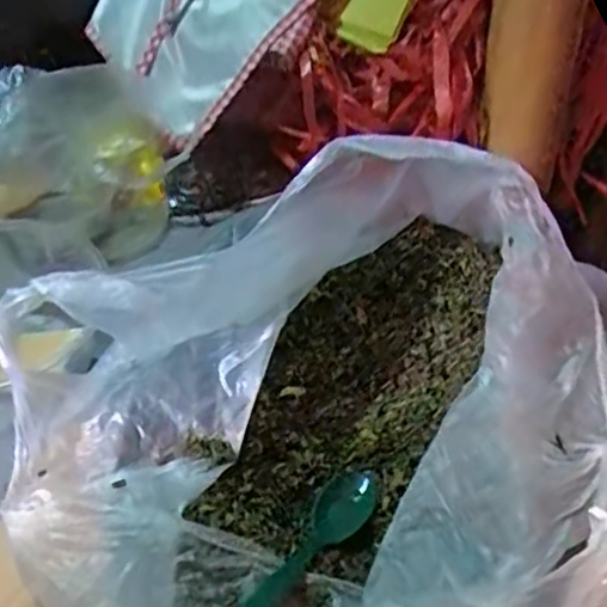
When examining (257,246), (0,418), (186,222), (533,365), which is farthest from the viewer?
(186,222)

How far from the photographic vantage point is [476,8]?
618mm

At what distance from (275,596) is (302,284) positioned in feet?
0.63

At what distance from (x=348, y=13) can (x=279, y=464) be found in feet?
1.31

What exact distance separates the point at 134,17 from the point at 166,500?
490 millimetres

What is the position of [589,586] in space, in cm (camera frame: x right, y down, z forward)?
(11.4, 11.4, 28.6)

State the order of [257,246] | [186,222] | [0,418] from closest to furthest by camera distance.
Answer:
1. [257,246]
2. [0,418]
3. [186,222]

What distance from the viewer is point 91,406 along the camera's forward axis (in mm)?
425

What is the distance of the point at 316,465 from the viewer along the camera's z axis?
1.479ft

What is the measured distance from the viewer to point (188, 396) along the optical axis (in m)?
0.44

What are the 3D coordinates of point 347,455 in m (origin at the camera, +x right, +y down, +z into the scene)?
(0.029, 0.102, 0.463)

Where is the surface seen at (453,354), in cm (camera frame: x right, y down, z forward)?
(10.3, 3.6, 49.6)

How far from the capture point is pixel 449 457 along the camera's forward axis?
1.278ft

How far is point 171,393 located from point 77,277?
0.10 metres

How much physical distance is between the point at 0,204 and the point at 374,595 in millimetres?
494

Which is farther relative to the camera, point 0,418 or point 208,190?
point 208,190

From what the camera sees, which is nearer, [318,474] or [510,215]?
[510,215]

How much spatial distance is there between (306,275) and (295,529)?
16.0cm

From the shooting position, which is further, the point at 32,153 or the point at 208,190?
the point at 208,190

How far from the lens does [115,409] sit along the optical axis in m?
0.42

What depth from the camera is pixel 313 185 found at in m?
0.42

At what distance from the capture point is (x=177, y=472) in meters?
0.41

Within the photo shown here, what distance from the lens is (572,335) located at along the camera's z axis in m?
0.35
